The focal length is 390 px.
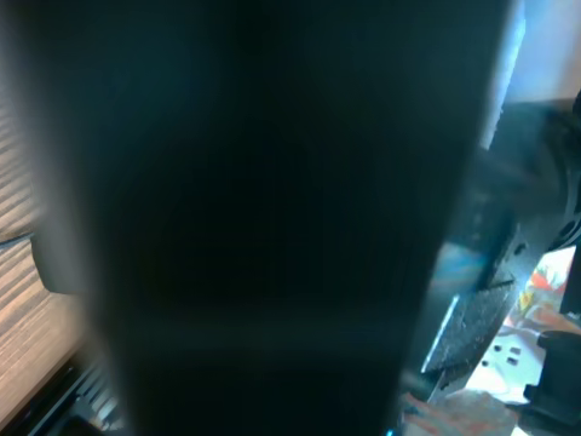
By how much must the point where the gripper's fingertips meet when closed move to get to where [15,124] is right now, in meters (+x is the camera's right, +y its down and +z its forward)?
(-0.133, -0.082, 0.095)

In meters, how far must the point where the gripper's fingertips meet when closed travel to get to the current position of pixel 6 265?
0.203

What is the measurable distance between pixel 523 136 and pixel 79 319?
324 millimetres

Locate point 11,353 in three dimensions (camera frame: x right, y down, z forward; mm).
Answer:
(-190, 92, 252)

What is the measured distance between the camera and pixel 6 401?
0.874ft

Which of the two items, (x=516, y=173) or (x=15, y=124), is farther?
(x=15, y=124)

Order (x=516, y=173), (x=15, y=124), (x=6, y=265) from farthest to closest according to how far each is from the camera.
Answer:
(x=6, y=265) → (x=15, y=124) → (x=516, y=173)

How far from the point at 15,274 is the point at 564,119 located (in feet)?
0.927

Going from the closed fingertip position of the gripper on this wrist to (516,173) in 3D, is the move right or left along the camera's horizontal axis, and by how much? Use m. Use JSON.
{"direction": "right", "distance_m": 0.073}

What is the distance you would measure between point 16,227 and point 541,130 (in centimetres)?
25.4

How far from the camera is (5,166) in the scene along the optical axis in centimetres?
19.4

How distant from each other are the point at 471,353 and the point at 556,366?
332 millimetres

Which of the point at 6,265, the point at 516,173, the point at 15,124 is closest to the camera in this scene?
the point at 516,173

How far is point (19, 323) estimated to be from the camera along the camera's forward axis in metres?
0.248

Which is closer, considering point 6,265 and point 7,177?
point 7,177

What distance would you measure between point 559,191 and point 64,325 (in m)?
0.321

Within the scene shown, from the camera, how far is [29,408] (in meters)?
0.288

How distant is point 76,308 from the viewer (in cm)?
29.8

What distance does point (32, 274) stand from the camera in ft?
0.787

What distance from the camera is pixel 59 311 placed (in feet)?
0.925

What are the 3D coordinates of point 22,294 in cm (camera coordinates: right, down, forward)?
(-17.3, 5.0, 24.0)

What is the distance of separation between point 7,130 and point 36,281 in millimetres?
108

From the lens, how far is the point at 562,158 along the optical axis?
123 millimetres

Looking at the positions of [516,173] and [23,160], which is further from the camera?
[23,160]

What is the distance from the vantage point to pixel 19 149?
0.198m

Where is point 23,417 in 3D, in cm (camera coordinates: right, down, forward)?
(-20.5, 15.3, 28.5)
